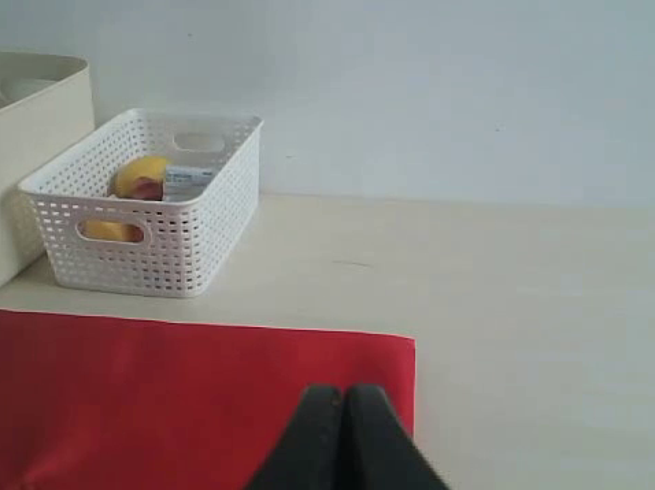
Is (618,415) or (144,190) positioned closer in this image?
(618,415)

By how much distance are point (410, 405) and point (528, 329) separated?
0.14m

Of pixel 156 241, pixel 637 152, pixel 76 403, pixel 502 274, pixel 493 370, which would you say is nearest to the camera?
pixel 76 403

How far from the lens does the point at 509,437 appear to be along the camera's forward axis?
41.4cm

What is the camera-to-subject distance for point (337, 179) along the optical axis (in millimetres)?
710

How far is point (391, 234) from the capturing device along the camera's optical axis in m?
0.64

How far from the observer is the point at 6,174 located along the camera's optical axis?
0.53 meters

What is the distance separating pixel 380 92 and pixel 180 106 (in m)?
0.20

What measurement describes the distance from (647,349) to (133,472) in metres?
0.36

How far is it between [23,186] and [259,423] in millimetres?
273

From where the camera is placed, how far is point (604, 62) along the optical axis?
61.1 cm

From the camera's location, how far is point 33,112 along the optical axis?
1.803 feet

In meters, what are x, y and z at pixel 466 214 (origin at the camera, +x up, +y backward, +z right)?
(0.031, -0.680, 0.140)

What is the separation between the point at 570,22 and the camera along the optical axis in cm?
59.7

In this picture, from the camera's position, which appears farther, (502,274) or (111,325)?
(502,274)

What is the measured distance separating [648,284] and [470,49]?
25.9 centimetres

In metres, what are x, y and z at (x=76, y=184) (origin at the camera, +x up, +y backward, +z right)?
(0.053, -0.599, -0.220)

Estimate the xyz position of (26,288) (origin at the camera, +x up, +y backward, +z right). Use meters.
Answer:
(-0.035, -0.562, -0.247)

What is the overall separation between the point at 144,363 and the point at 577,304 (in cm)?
33.4

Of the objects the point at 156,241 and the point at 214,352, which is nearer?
the point at 214,352

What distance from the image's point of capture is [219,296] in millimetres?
550

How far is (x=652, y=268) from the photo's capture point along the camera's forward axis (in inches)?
23.10

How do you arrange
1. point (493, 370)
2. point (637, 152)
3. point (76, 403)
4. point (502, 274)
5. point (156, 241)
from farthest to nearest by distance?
point (637, 152)
point (502, 274)
point (156, 241)
point (493, 370)
point (76, 403)
